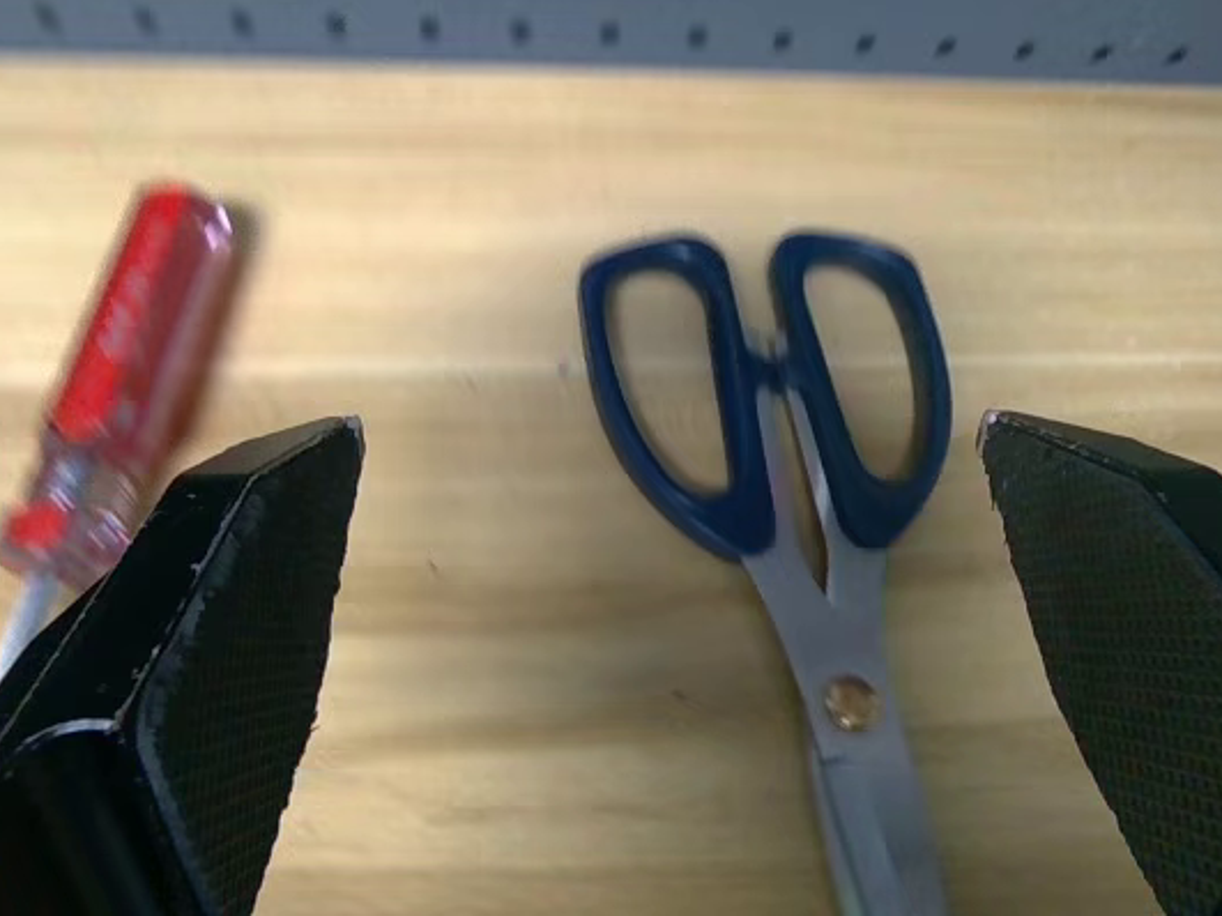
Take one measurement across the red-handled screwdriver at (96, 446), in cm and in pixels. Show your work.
Real span ~ 2.2 cm
Opposite edges: (46, 425), (156, 471)
Span in the image = sqrt((156 - 46)**2 + (471 - 425)**2) = 119 px
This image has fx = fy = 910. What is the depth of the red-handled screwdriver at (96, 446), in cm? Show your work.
Depth = focal length * real span / span in the image = 910 * 2.2 / 119 = 16.8 cm
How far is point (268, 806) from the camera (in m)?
0.075
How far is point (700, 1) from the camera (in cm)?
25.0
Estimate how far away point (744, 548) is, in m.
0.173
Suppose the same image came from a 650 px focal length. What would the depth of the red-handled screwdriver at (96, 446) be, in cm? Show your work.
Depth = focal length * real span / span in the image = 650 * 2.2 / 119 = 12.0 cm
